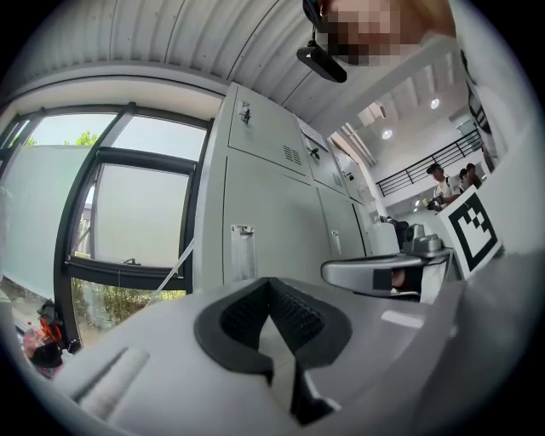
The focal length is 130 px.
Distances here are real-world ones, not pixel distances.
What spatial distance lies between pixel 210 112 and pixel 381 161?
697.2 centimetres

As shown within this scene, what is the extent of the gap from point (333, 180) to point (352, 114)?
161.8 centimetres

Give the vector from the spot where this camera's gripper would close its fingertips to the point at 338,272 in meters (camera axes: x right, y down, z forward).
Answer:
(0.062, 0.005, 0.009)

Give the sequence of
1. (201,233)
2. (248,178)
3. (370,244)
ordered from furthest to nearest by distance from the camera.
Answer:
(370,244)
(248,178)
(201,233)

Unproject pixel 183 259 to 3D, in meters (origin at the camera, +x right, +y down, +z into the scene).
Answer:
(-0.371, 0.184, 0.464)

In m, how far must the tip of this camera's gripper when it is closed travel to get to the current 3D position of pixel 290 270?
0.140

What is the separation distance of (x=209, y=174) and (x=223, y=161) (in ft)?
0.156

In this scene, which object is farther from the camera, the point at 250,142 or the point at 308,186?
the point at 308,186

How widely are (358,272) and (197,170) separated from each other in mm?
1094

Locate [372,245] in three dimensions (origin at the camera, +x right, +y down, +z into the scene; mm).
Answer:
(540, 161, 576)

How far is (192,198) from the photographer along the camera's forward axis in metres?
0.798

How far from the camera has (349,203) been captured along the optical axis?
1.770 ft

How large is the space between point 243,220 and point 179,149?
120.8 cm

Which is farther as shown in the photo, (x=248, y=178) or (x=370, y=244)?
(x=370, y=244)

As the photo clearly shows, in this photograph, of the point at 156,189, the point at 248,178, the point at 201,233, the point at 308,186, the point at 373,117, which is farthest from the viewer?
the point at 373,117

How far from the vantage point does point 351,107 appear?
1183 mm

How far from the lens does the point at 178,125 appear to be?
38.76 inches

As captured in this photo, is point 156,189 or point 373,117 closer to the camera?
point 156,189

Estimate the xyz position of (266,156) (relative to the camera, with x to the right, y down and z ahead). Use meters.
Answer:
(-0.012, -0.155, 0.316)

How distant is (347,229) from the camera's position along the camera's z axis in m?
0.436

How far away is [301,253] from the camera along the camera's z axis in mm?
267

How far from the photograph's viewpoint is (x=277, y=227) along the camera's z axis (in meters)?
0.254

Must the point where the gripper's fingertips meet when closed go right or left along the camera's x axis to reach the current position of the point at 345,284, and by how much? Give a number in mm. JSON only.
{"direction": "right", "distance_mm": 67}

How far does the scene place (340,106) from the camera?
125.9 cm

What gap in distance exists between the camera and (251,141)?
0.994ft

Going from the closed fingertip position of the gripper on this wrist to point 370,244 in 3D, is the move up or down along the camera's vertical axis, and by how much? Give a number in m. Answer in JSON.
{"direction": "down", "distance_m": 0.096}

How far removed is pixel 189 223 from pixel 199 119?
1.188 m
